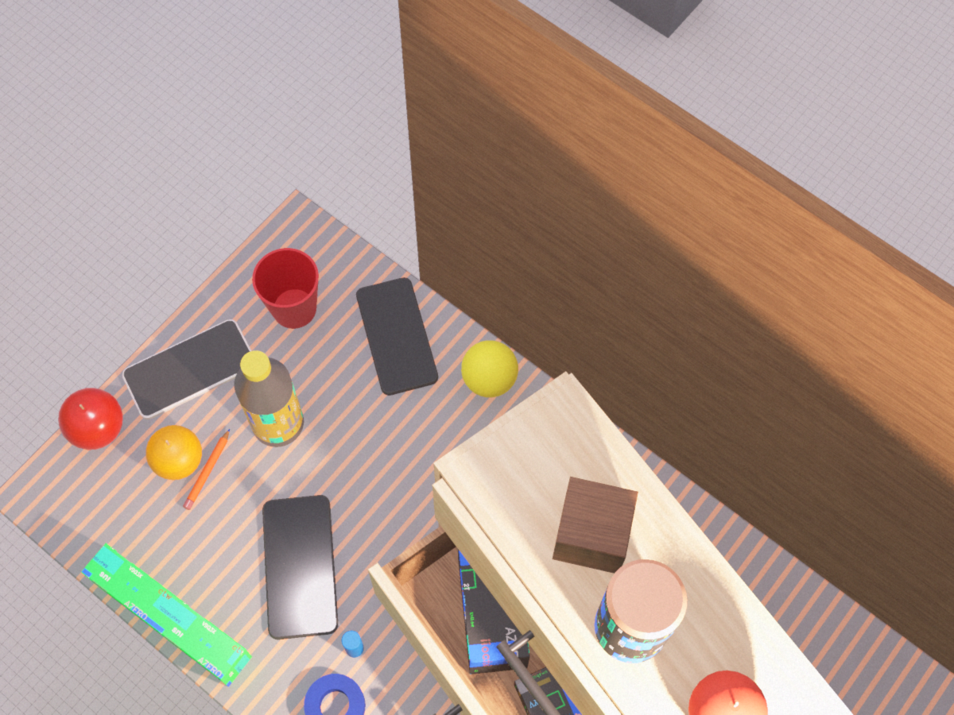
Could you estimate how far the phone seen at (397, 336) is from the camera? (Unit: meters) about 1.58 metres
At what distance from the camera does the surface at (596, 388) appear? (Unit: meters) about 2.15 metres
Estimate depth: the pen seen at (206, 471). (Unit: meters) about 1.52 metres
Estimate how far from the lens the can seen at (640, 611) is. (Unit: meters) about 1.08 metres
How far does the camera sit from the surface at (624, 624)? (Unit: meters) about 1.07 metres
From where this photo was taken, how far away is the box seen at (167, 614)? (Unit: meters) about 1.41 metres
